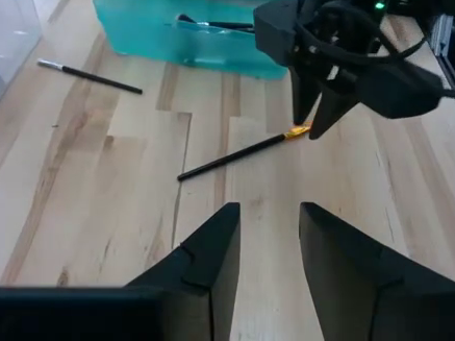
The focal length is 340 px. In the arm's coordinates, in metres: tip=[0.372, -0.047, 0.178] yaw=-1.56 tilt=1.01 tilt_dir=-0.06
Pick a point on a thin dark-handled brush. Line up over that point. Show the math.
Thin dark-handled brush: pixel (299, 130)
Where the gripper would land: (226, 331)
Error right in the image ≈ 0.079 m
Error up in the image ≈ 0.213 m
Image right, in the arm's axes = (cos(yaw), sin(yaw)) = (cos(-1.56), sin(-1.56)) = (0.011, -1.000)
Image up, in the arm's axes = (-sin(yaw), cos(yaw)) = (1.000, 0.011)
Move = error right × image right + error up × image up = 0.079 × (0.011, -1.000) + 0.213 × (1.000, 0.011) = (0.214, -0.077) m
New position = tip + move = (0.372, -0.047) + (0.214, -0.077) = (0.586, -0.124) m
Distance to move = √(0.214² + (-0.077)²) = 0.227 m
Lined up to begin with (within 0.02 m)? 0.227 ≥ 0.02, so no
